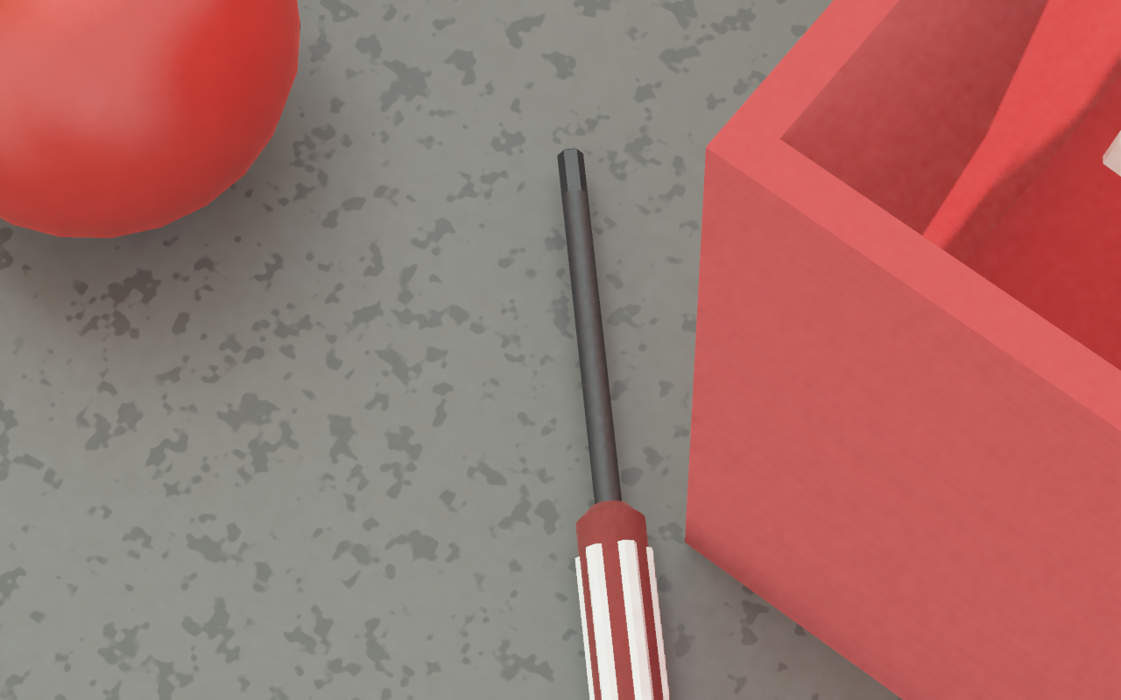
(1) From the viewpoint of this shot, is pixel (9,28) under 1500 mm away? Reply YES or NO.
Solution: YES
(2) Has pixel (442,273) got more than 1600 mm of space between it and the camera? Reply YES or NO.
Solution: NO
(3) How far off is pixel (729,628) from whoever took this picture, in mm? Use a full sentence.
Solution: The picture puts pixel (729,628) at a depth of 762 mm.
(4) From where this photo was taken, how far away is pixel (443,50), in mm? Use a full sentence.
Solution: Looking through the camera, pixel (443,50) is about 818 mm away.
